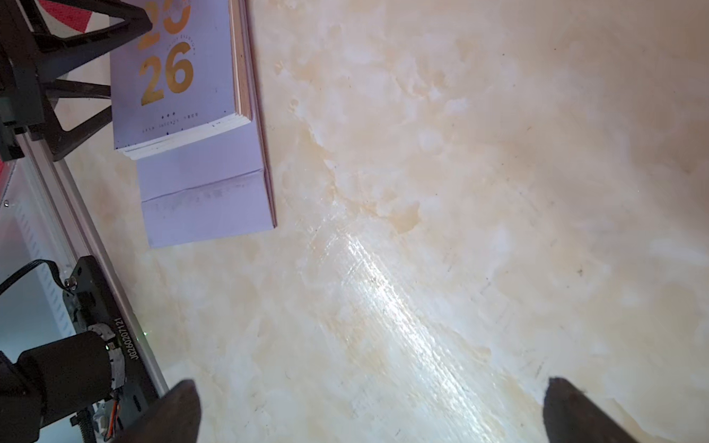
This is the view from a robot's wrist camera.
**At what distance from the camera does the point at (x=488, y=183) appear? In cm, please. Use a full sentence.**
The camera is separated from the point at (x=488, y=183) by 18 cm.

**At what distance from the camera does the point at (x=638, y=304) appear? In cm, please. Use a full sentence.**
The camera is separated from the point at (x=638, y=304) by 15 cm.

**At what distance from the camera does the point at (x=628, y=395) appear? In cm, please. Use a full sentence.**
The camera is separated from the point at (x=628, y=395) by 16 cm.

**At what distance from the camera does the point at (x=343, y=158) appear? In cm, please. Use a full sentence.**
The camera is separated from the point at (x=343, y=158) by 22 cm.

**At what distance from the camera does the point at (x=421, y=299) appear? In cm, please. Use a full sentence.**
The camera is separated from the point at (x=421, y=299) by 20 cm.

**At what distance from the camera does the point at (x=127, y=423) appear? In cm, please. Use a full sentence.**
The camera is separated from the point at (x=127, y=423) by 35 cm.

